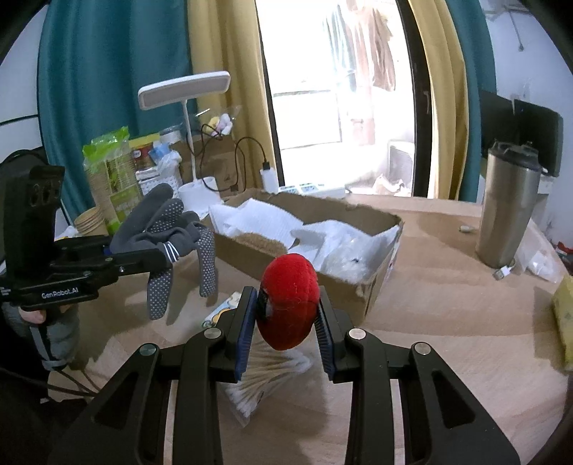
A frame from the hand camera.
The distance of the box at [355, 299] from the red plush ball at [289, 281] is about 10.0 centimeters.
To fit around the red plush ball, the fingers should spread 2.4 centimeters.
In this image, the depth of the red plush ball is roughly 10.0 centimeters.
